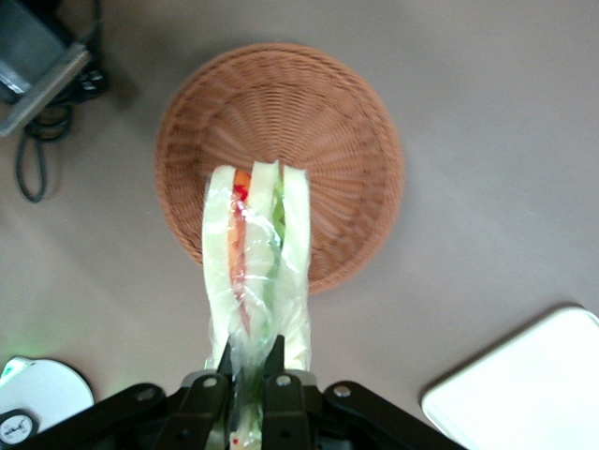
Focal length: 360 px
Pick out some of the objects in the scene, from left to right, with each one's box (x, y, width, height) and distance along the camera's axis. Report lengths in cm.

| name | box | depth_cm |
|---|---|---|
| white round device | [0, 357, 94, 93] | 59.7 |
| brown wicker basket | [155, 44, 249, 249] | 43.0 |

